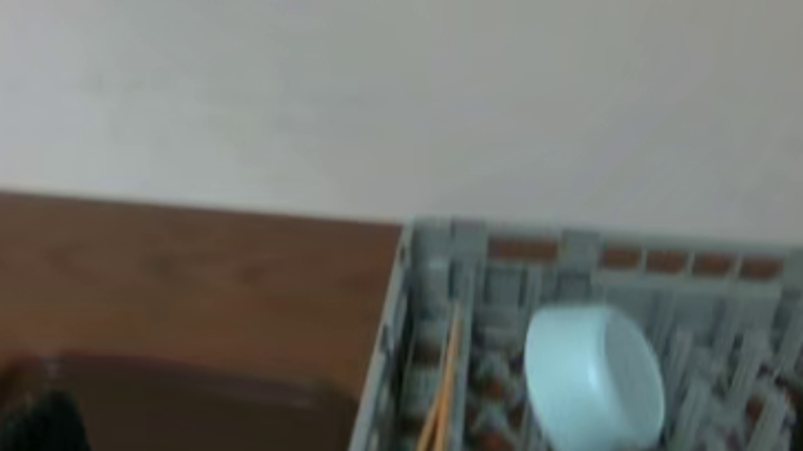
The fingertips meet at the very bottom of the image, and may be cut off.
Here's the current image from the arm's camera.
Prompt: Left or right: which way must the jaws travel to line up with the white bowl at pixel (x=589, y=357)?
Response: right

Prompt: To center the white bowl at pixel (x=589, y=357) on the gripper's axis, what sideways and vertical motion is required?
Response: right by 4.1in / down by 8.6in

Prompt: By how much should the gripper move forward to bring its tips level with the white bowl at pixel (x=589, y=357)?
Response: 11.7in

